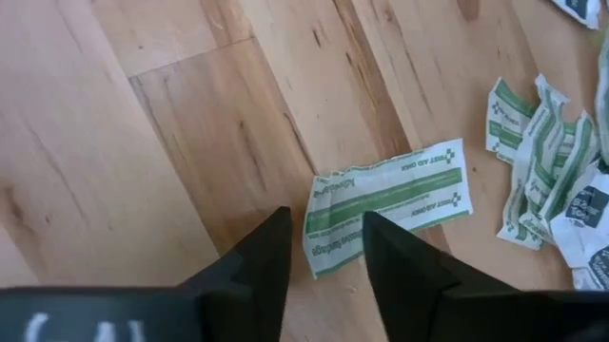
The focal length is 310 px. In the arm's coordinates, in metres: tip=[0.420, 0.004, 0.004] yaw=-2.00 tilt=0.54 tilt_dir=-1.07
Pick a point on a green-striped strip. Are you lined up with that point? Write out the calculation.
Green-striped strip: pixel (326, 218)
Where the gripper would land: (335, 227)
Error right in the image ≈ -0.004 m
Error up in the image ≈ 0.004 m
Image right, in the arm's axes = (cos(yaw), sin(yaw)) = (cos(-2.00), sin(-2.00)) = (-0.416, -0.909)
Image up, in the arm's axes = (-sin(yaw), cos(yaw)) = (0.909, -0.416)
Move = error right * image right + error up * image up = -0.004 * (-0.416, -0.909) + 0.004 * (0.909, -0.416) = (0.005, 0.002) m
Goal = tip + move = (0.420, 0.004) + (0.005, 0.002) = (0.425, 0.006) m
Distance to move = sqrt(0.005^2 + 0.002^2) = 0.005 m
Lined up (within 0.02 m)? 0.005 < 0.02, so yes
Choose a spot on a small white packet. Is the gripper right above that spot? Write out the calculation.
Small white packet: pixel (584, 14)
Where the gripper would land: (335, 227)
Error right in the image ≈ 0.151 m
Error up in the image ≈ 0.111 m
Image right, in the arm's axes = (cos(yaw), sin(yaw)) = (cos(-2.00), sin(-2.00)) = (-0.416, -0.909)
Image up, in the arm's axes = (-sin(yaw), cos(yaw)) = (0.909, -0.416)
Move = error right * image right + error up * image up = 0.151 * (-0.416, -0.909) + 0.111 * (0.909, -0.416) = (0.038, -0.183) m
Goal = tip + move = (0.420, 0.004) + (0.038, -0.183) = (0.458, -0.179) m
Distance to move = sqrt(0.038^2 + (-0.183)^2) = 0.187 m
Lined up (within 0.02 m)? 0.187 >= 0.02, so no
